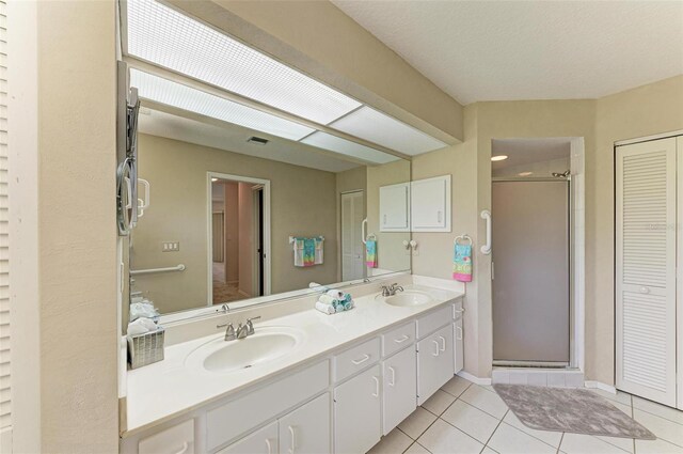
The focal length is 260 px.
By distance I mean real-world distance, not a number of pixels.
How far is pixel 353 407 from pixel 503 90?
8.31 feet

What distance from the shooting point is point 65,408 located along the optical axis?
2.08 ft

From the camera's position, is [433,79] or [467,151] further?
[467,151]

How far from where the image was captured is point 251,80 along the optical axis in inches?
54.2

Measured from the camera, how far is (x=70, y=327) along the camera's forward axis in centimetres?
64

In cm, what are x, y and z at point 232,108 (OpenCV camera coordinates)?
(-65, -71, 154)

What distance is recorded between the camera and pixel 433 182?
255 centimetres

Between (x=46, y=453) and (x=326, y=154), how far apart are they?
2.00 metres

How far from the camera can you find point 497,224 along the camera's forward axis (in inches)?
99.2

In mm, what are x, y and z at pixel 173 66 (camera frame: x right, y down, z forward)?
(-803, -764, 1231)

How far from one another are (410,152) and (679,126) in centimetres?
191

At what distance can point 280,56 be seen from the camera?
3.92 ft

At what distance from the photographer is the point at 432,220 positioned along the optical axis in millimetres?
2543

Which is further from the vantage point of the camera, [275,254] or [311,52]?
[275,254]

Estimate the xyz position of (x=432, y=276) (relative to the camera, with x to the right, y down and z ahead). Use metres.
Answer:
(0.90, 0.49, 2.55)

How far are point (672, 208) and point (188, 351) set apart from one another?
3.33 metres

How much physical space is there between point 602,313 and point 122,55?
3666 millimetres

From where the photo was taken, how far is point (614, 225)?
7.05ft

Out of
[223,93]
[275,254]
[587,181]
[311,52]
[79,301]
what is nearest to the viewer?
[79,301]

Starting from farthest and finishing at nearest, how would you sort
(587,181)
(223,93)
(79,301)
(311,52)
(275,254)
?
1. (587,181)
2. (275,254)
3. (223,93)
4. (311,52)
5. (79,301)

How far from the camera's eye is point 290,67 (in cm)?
128

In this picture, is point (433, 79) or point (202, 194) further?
point (433, 79)

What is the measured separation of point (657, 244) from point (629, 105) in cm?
112
